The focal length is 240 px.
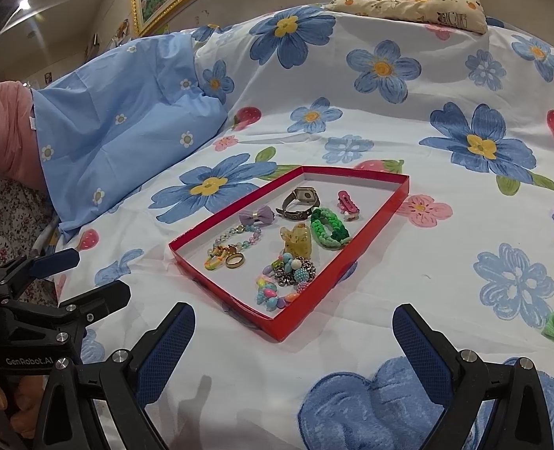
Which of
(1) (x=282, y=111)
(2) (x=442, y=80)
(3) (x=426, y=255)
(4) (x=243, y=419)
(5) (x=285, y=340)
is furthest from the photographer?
(1) (x=282, y=111)

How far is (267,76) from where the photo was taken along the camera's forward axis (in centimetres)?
62.3

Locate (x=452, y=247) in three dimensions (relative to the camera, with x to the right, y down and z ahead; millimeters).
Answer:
(186, 22, 208)

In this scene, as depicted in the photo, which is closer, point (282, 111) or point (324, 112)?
point (324, 112)

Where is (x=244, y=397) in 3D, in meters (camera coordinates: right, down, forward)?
(-0.022, 0.106, 0.122)

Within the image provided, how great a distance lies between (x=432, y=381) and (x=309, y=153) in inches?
20.36

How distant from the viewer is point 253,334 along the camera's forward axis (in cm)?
17.3

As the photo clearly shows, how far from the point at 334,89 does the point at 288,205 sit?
1.277 ft

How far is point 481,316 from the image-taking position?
0.439 feet

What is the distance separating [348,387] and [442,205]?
0.268m

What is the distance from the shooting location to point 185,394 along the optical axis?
12.1 centimetres

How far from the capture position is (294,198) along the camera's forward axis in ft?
1.248

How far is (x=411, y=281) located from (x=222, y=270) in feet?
0.663

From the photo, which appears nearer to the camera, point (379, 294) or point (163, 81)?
point (379, 294)

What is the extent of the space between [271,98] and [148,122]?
1.332 feet

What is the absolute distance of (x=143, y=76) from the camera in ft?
2.276

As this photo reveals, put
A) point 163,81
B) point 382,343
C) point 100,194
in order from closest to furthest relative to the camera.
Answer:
point 382,343 → point 100,194 → point 163,81

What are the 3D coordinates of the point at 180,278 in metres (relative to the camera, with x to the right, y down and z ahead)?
(-0.110, 0.059, 0.255)

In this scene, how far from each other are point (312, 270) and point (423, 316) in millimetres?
110

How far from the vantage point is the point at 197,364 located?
0.479ft

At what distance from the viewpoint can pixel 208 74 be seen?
0.740m

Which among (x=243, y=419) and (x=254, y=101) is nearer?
(x=243, y=419)

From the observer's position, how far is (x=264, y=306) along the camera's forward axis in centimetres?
20.9
